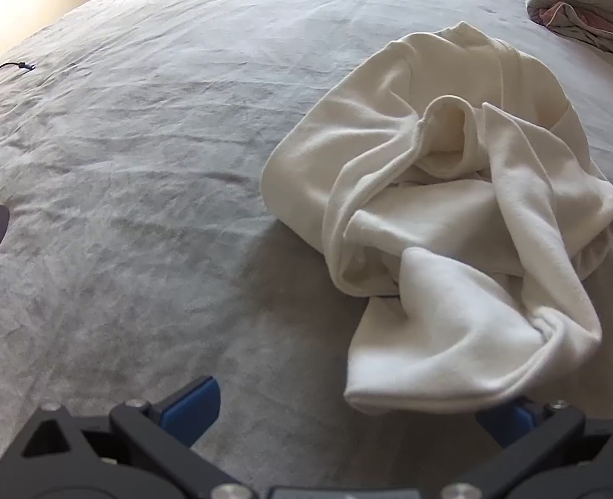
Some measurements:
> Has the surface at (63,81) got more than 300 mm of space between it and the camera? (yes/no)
Yes
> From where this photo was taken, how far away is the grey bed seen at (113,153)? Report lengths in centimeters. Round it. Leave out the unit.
36
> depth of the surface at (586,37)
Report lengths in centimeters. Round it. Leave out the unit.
69
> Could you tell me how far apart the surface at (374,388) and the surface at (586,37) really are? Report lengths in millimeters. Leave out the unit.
1049
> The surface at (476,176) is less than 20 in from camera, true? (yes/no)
Yes
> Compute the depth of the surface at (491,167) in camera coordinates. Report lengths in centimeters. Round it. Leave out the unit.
20
